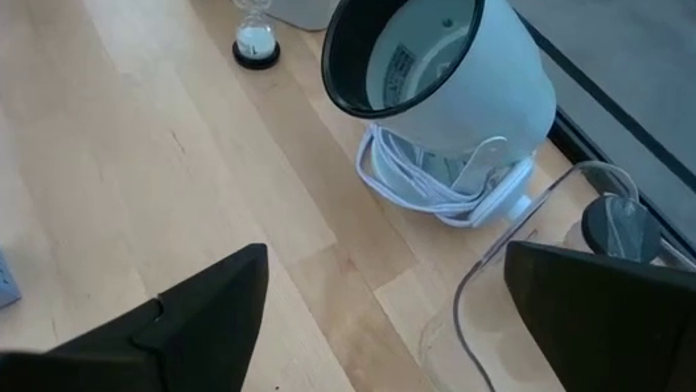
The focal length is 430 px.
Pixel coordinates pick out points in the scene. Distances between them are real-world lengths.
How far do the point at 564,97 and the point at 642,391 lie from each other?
1.880 metres

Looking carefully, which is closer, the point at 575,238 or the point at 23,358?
the point at 23,358

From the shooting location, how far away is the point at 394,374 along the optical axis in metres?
0.301

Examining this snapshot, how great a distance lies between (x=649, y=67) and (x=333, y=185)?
2083 millimetres

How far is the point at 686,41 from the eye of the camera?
1.991 meters

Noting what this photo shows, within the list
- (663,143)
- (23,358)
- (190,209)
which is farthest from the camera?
(663,143)

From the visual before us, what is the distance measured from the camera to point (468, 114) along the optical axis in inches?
9.34

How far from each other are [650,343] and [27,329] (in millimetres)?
344

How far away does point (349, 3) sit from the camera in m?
0.272

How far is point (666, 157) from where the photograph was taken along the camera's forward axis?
1.613 metres

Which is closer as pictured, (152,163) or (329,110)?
(152,163)

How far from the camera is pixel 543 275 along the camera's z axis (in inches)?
3.52

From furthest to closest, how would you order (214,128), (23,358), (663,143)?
(663,143), (214,128), (23,358)

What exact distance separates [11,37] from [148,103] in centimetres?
15.0

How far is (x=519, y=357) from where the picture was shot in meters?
0.318

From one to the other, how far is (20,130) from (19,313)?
15.5cm

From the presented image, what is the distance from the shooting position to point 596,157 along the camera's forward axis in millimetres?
400

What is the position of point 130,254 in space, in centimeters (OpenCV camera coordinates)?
(-15.9, 4.2, 31.6)

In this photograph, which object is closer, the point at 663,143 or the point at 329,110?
the point at 329,110

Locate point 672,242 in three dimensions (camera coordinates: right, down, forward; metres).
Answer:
(0.285, 0.041, 0.373)

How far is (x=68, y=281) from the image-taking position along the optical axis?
0.301 metres

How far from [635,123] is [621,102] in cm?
11.0

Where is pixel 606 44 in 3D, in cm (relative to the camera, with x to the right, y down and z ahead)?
(116.7, -68.5, 191.0)
